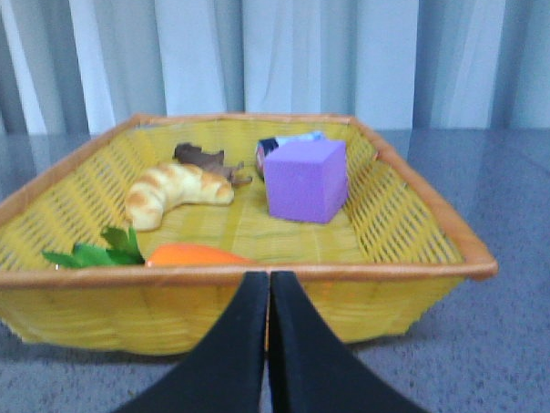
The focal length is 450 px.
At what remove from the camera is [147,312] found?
22.5 centimetres

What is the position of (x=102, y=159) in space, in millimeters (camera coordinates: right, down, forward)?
(-161, -44, 417)

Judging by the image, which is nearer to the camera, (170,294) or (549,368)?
(170,294)

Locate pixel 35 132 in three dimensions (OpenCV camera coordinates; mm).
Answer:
(-394, -121, 734)

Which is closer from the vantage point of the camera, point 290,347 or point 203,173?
point 290,347

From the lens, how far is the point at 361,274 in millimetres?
207

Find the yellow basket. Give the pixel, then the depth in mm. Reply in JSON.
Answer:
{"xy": [408, 251], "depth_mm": 291}

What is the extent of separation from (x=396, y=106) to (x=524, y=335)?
1.593ft

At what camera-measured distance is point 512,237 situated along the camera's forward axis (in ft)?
1.300

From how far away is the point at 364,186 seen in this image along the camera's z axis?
1.366ft

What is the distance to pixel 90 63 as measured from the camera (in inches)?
26.72

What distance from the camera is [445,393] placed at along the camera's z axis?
0.238m

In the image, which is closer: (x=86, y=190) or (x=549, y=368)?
(x=549, y=368)

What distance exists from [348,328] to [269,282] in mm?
148

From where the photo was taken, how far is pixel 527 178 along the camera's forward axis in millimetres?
523

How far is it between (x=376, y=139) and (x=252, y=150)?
0.161 metres

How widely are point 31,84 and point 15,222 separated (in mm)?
512

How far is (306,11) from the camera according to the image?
63.5 centimetres
